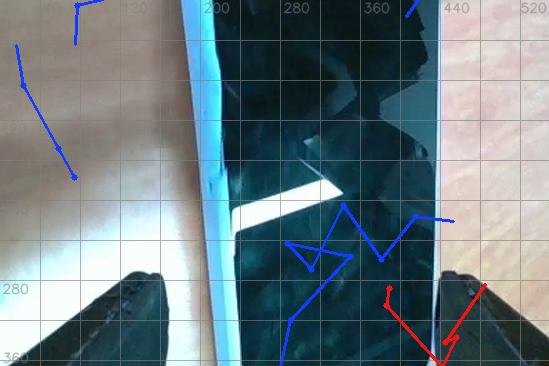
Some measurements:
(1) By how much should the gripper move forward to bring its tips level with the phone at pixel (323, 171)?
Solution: About 5.4 centimetres along the axis.
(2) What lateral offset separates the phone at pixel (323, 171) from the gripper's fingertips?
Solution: 0.5 centimetres right.
